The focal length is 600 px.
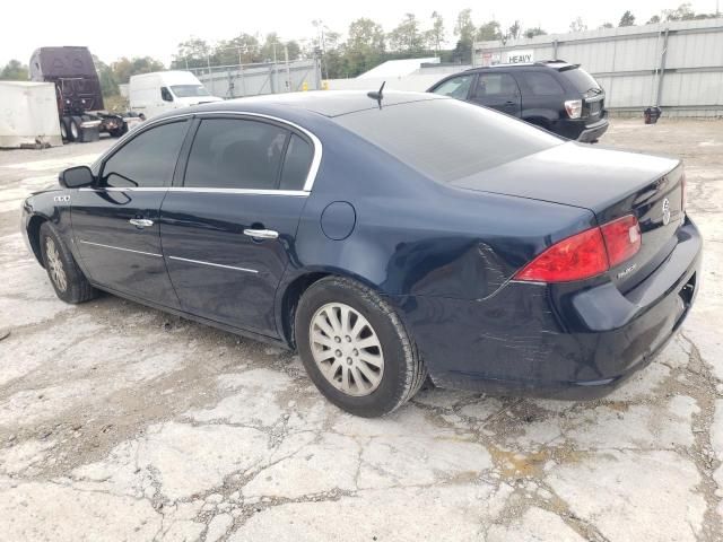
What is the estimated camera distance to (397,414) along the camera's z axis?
2994 millimetres

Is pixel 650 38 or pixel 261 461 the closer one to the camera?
pixel 261 461

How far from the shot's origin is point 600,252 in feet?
7.44

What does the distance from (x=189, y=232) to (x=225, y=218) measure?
1.10 ft

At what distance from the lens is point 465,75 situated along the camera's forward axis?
10281mm

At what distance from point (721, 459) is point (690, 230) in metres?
1.20

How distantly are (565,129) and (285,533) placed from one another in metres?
8.13

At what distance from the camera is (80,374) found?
365cm

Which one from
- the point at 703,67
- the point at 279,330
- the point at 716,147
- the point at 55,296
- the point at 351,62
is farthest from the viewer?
the point at 351,62

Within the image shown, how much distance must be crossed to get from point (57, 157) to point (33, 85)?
376cm

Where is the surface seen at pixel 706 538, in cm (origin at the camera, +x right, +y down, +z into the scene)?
(120, 93, 210)

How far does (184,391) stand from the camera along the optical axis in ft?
11.1

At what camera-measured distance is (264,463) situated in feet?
8.82

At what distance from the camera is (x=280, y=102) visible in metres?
3.35

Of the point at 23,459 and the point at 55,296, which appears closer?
the point at 23,459

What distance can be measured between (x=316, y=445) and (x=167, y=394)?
104cm

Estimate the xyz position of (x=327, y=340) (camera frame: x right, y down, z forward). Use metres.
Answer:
(-0.17, 0.34, 2.93)

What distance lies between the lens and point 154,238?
143 inches

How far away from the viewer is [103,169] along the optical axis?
13.5 feet

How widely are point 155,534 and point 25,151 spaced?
19.4 meters

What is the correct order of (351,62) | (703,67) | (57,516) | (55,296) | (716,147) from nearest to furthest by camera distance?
(57,516)
(55,296)
(716,147)
(703,67)
(351,62)

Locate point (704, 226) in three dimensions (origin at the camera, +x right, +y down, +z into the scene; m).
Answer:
(3.26, -0.42, 5.74)

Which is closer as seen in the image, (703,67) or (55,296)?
(55,296)
